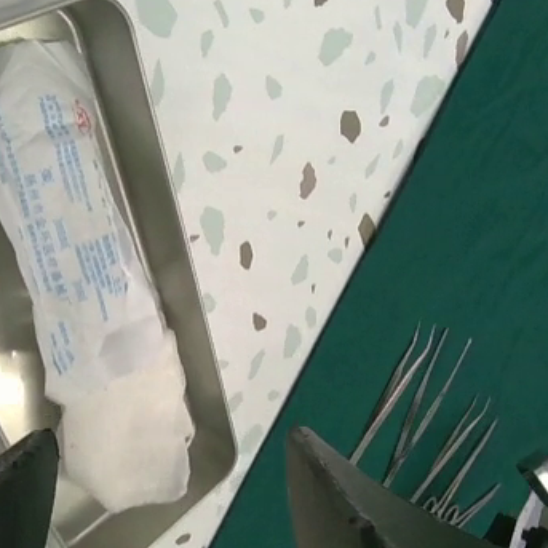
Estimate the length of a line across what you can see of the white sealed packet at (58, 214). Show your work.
Actual size ≈ 17.0 cm
Edge pixels: (5, 46), (150, 503)
Size in the image = √((150 − 5)² + (503 − 46)²) = 479 px
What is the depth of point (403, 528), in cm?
8.6
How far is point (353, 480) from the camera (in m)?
0.108
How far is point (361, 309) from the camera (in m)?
0.367
